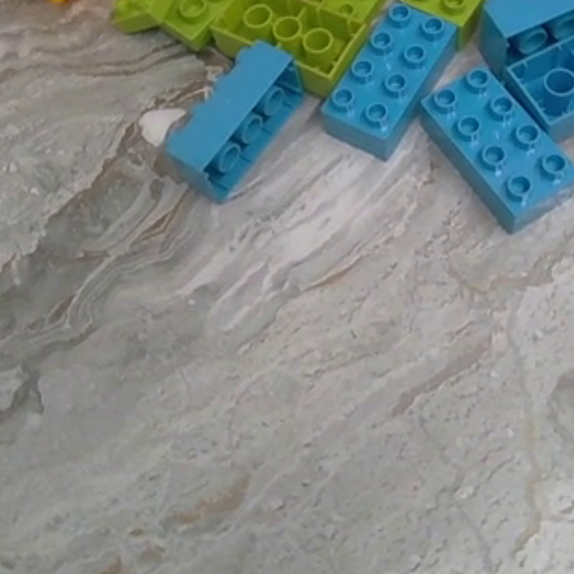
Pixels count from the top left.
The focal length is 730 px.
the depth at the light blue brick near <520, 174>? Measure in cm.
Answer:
I'd estimate 27.7 cm.
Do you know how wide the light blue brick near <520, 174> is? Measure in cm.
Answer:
Something like 3.4 cm.
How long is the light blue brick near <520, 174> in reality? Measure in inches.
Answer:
Maybe 2.5 in.
